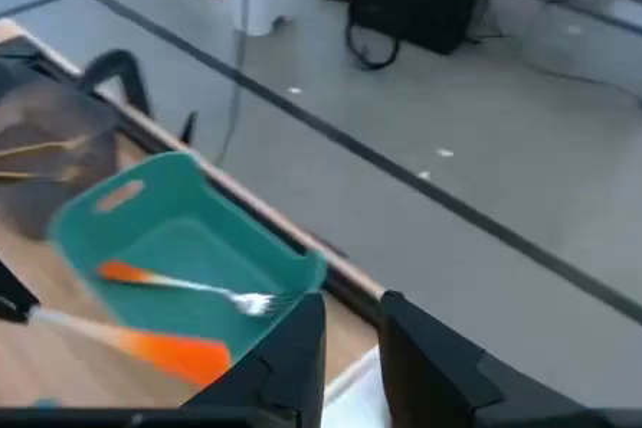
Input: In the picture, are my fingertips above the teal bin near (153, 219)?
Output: No
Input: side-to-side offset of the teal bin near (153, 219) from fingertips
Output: Left 0.166 meters
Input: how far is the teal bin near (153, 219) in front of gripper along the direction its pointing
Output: 0.336 meters
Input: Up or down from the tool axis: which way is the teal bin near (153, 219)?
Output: Down
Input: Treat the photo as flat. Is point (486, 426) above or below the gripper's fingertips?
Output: Below
